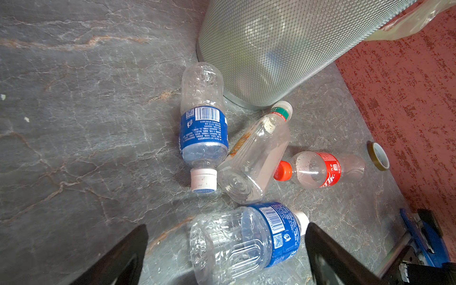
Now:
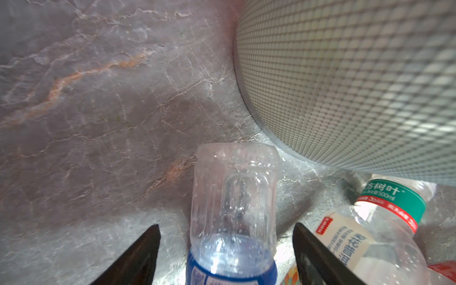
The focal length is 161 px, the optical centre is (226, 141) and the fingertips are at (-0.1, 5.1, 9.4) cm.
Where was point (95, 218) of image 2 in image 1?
[115, 108]
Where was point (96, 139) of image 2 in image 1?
[118, 69]
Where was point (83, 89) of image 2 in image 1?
[110, 44]
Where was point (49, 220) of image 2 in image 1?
[83, 103]
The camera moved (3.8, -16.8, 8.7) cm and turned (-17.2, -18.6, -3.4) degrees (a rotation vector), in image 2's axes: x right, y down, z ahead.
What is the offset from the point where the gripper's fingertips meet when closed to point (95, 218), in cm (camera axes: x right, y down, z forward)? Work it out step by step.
In image 1: (115, 108)
Lens distortion: small
Without the rotation = (115, 108) rotated by (17.2, 18.6, 3.4) degrees = (176, 57)
Parallax in y = 57 - 218 = -161 px
Pixels from centre = 57 - 141 = -84 px
Depth = (focal length * move down - pixels from centre * move ahead) / parallax = (161 * (-16.8) - (-84) * 8.7) / (-161) = (-2704.8 - (-730.8)) / (-161) = -1974 / (-161) = 12.3 cm
Right of the camera ~ -10.1 cm
Down from the camera ~ 5.5 cm
Offset = (right, down, depth) - fingertips = (-10.1, 5.5, 12.3) - (-0.1, 5.1, 9.4) = (-10.0, 0.4, 2.9) cm
Would the fingertips close on that exact spot? no
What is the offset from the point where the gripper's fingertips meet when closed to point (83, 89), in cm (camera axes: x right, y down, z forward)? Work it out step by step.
In image 1: (110, 44)
Lens distortion: small, but non-square pixels can throw off triangulation
Estimated depth ~ 13.5 cm
Right of the camera ~ -12.1 cm
Down from the camera ~ -4.1 cm
Offset = (right, down, depth) - fingertips = (-12.1, -4.1, 13.5) - (-0.1, 5.1, 9.4) = (-12.0, -9.2, 4.1) cm
Would the fingertips close on that exact spot? no
